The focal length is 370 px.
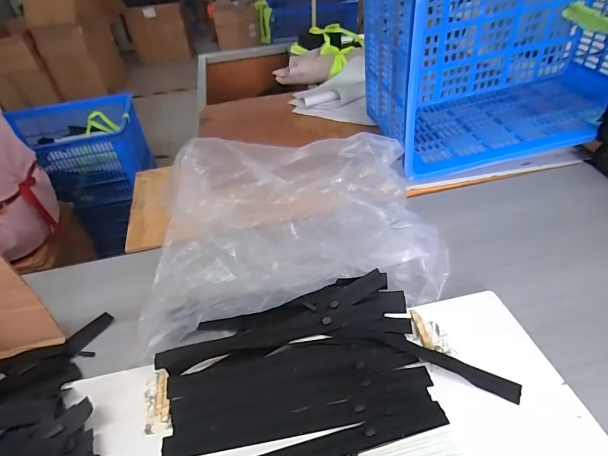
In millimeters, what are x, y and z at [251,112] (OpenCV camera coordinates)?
(-157, -343, 1114)

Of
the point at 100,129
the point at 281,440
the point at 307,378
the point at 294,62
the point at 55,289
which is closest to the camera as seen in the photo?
the point at 281,440

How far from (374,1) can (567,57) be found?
598 mm

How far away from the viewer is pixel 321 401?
491 mm

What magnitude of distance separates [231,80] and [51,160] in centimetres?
78.0

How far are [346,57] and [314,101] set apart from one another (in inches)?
11.34

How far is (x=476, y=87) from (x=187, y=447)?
1.069 m

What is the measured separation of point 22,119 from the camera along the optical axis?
1.652m

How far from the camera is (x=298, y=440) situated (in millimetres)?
464

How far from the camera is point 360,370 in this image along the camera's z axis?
20.10 inches

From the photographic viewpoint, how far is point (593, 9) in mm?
939

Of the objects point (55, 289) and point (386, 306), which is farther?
point (55, 289)

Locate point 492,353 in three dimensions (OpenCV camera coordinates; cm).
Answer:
(26.7, 17.9, 53.3)

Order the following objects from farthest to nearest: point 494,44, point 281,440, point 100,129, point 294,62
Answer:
point 100,129 → point 294,62 → point 494,44 → point 281,440

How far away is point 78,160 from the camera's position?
4.704ft

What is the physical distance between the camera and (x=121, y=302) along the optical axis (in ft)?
2.127

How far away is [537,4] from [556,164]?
40.9 cm

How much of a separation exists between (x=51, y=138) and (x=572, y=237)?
6.364 ft

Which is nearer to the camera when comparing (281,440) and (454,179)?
(281,440)

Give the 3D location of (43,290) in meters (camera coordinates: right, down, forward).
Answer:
(-0.477, 0.115, 0.664)

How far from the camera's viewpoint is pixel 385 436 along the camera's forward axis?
454 millimetres

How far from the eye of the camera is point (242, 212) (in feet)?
2.100

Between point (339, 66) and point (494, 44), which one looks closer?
point (494, 44)
